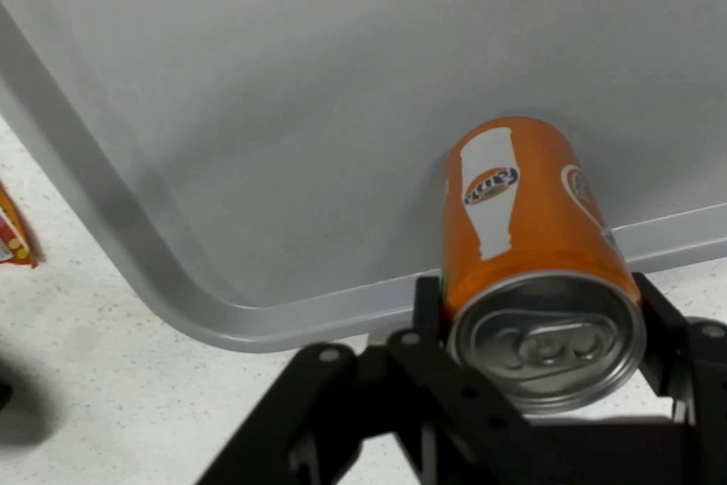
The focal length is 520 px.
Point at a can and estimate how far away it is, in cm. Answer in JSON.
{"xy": [542, 297], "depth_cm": 14.1}
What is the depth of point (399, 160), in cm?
23.9
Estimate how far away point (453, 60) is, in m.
0.214
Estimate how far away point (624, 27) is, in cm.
20.6
